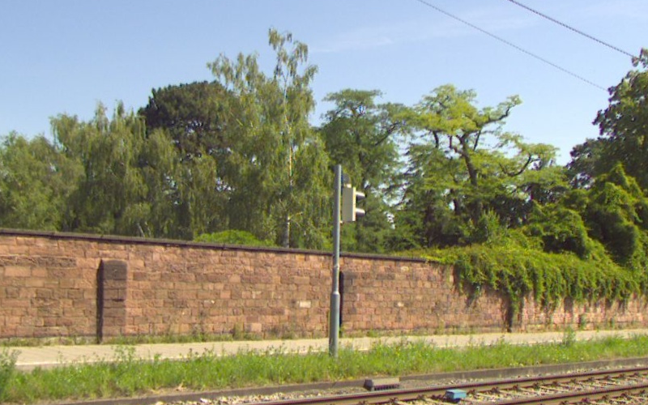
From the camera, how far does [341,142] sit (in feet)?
251

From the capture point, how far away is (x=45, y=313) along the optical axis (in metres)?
14.5

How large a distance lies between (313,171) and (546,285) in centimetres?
1456

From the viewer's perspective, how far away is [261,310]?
18.4 m

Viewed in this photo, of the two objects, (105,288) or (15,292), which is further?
(105,288)

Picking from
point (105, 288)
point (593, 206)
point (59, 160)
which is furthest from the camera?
point (59, 160)

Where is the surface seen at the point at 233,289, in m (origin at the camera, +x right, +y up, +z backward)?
(-2.04, -1.87, -17.89)

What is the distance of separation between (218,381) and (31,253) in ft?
19.3

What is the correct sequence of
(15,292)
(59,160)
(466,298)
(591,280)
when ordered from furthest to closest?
(59,160) > (591,280) > (466,298) > (15,292)

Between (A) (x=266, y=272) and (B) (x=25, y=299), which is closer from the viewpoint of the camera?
(B) (x=25, y=299)

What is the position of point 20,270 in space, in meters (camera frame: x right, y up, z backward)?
(-5.57, -1.18, -14.28)

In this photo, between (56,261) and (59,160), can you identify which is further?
(59,160)

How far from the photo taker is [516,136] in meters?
47.4

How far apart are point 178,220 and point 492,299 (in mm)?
24337

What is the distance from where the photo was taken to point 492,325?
25.2m

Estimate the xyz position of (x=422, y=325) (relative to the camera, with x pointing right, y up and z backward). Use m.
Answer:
(2.72, -3.32, -22.71)

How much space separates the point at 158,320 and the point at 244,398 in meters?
6.77

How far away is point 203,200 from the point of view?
44.8 metres

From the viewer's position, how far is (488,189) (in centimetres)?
4694

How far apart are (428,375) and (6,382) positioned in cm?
713

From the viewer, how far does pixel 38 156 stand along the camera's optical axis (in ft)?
210

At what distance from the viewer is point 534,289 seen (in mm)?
26710

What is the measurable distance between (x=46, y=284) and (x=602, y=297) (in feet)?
74.2
